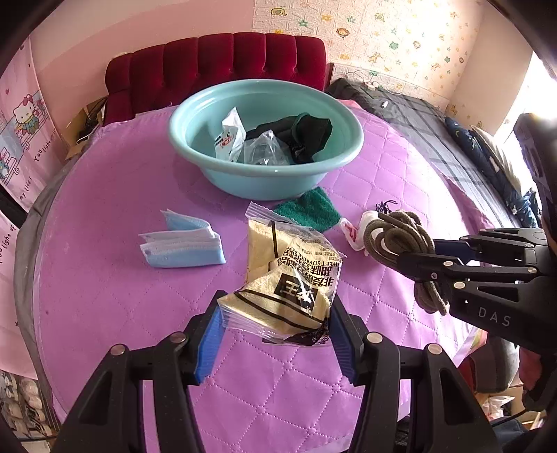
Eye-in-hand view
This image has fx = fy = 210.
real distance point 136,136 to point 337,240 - 0.438 m
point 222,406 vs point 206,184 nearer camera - point 222,406
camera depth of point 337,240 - 0.275 m
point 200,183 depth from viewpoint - 0.301 m
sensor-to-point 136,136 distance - 0.344 m
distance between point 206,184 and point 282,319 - 0.255 m
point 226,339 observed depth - 0.206 m
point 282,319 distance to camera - 0.106 m
